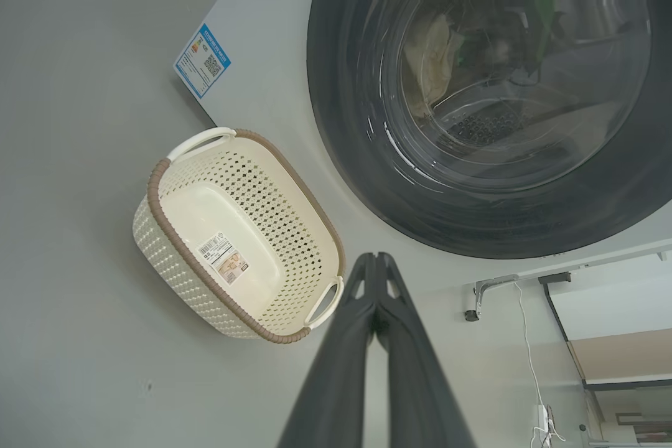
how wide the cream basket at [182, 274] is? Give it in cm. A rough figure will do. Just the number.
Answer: 29
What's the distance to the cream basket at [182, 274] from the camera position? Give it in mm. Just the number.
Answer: 357
